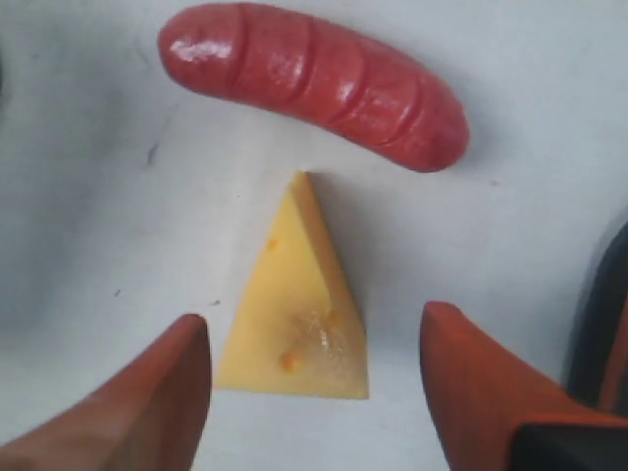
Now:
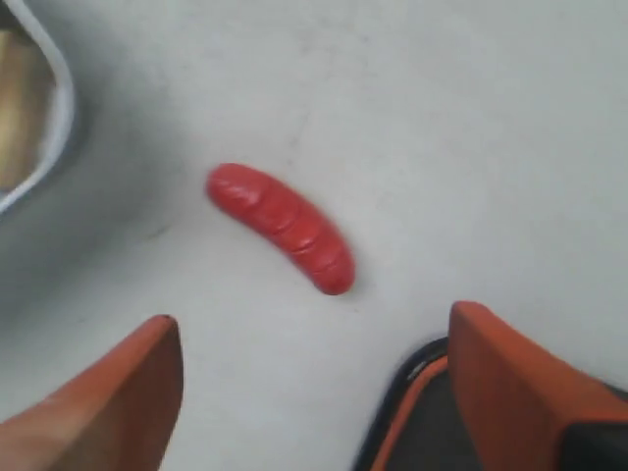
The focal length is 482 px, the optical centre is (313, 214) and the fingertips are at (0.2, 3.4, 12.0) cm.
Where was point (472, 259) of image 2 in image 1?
out of view
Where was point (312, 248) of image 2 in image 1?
[364, 103]
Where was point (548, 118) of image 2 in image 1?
out of view
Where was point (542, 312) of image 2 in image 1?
out of view
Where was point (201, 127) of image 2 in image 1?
out of view
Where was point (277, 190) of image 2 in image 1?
[259, 24]
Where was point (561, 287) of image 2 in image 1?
out of view
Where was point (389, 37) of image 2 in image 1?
out of view
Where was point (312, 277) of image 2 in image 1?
[384, 153]
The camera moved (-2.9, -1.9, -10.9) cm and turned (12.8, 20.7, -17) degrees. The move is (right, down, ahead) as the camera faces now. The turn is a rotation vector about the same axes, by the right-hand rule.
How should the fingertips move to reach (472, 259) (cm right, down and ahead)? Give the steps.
Match in image 1: out of view, so can't triangulate
Estimated depth ≈ 27.5 cm
Right of the camera = (x - centre x) × depth / focal length = (472 - 313) × 27.5 / 482 = 9.1 cm
Down from the camera = (y - centre y) × depth / focal length = (259 - 214) × 27.5 / 482 = 2.6 cm
Offset = (right, down, depth) - fingertips = (9.1, 2.6, 27.5) - (0.2, 3.4, 12.0) = (8.9, -0.8, 15.5) cm
Between the fingers? no
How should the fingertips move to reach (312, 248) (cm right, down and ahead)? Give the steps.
Match in image 1: (364, 103)
Lens distortion: small
With the camera's turn undone = (364, 103) rotated by (-12.8, -20.7, 17) degrees = (204, 205)
Shift in x = 204 - 312 = -108 px
Pixels from centre = 204 - 313 = -109 px
Depth = (focal length × move right - pixels from centre × move ahead) / shift = (482 × (-2.9) - (-109) × (-10.9)) / (-108) = (-1397.8 - 1188.1) / (-108) = -2585.9 / (-108) = 23.9 cm
Right of the camera = (x - centre x) × depth / focal length = (312 - 313) × 23.9 / 482 = 0.0 cm
Down from the camera = (y - centre y) × depth / focal length = (248 - 214) × 23.9 / 482 = 1.7 cm
Offset = (right, down, depth) - fingertips = (0.0, 1.7, 23.9) - (0.2, 3.4, 12.0) = (-0.2, -1.7, 11.9) cm
Between the fingers? no
